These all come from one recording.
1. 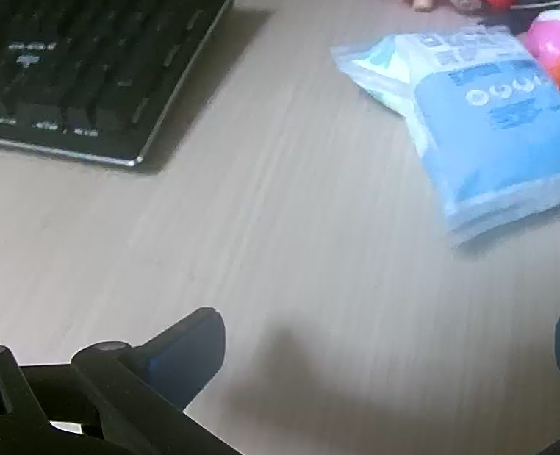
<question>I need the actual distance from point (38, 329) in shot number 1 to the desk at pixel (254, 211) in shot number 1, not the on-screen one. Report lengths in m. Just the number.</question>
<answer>0.103</answer>
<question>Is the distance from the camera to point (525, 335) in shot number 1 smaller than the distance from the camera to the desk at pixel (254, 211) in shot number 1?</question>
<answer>yes</answer>
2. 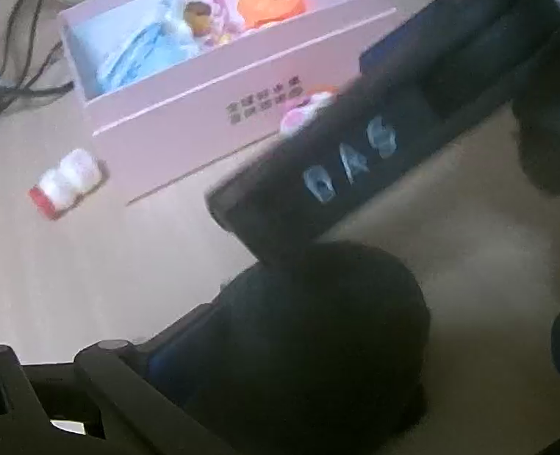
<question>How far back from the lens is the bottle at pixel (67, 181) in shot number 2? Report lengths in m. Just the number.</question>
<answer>0.302</answer>
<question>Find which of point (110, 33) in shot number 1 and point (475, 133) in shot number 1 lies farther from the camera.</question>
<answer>point (110, 33) in shot number 1</answer>
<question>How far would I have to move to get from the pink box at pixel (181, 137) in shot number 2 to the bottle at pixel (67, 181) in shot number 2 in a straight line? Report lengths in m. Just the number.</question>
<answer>0.075</answer>
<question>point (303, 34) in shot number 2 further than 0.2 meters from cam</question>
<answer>yes</answer>
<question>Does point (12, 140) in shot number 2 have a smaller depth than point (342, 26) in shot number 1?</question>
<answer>no</answer>
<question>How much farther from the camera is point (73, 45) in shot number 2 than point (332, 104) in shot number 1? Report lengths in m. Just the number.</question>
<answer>0.096</answer>
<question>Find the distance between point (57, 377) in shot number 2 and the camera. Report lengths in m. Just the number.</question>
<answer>0.093</answer>
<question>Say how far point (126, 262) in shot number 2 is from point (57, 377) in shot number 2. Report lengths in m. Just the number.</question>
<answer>0.180</answer>
